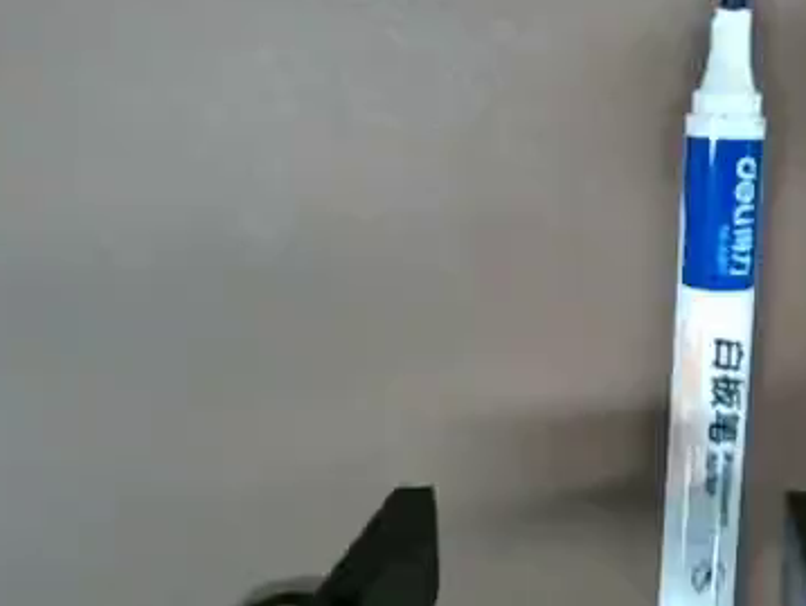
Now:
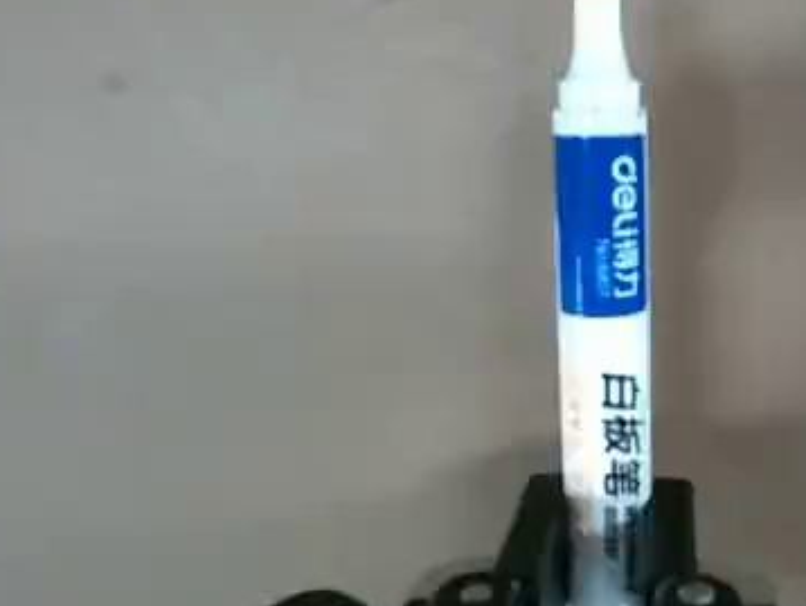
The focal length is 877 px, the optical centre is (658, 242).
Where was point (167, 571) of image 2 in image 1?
[373, 476]
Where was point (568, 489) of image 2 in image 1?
moved
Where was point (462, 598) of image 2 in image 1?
on the gripper
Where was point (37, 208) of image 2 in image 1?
[242, 109]
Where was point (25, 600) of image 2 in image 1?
[236, 505]
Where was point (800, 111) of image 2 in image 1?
out of view
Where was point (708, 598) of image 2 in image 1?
on the gripper
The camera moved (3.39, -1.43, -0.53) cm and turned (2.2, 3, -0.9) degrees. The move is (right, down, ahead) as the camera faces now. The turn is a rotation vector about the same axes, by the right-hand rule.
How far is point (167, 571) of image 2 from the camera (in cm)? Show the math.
In image 1: (373, 476)
Lens distortion: small
Without the rotation = (373, 476) rotated by (-2.2, -3, 0.9) degrees = (314, 512)
Shift in x = 314 - 167 = 147 px
Pixels from centre = 314 - 658 = -344 px
Depth = (focal length * move right - pixels from centre * move ahead) / shift = (877 * 3.39 - (-344) * (-0.53)) / 147 = (2973.03 - 182.32) / 147 = 2790.71 / 147 = 19.0 cm
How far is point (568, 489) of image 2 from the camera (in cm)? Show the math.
In image 1: it moved, so can't triangulate
Depth ≈ 13.8 cm
